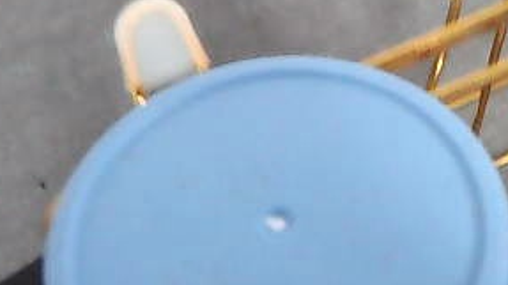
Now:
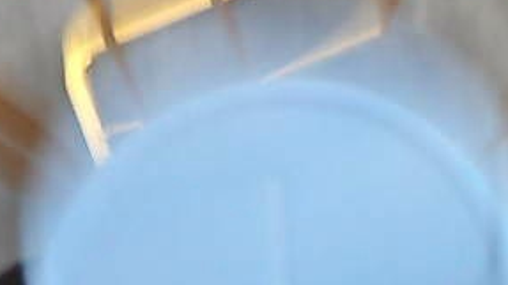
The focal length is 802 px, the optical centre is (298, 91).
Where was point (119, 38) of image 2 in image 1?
hidden
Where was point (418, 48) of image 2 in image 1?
hidden
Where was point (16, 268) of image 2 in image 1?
on the gripper
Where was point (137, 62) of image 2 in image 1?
hidden
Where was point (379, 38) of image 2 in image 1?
hidden
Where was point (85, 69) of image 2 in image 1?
hidden
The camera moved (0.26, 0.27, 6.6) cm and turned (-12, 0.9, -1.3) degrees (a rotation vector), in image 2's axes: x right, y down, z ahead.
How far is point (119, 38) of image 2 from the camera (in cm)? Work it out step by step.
In image 1: hidden, so can't triangulate
Depth ≈ 26.1 cm
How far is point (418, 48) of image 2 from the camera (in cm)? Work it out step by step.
In image 1: hidden, so can't triangulate
Depth ≈ 25.7 cm
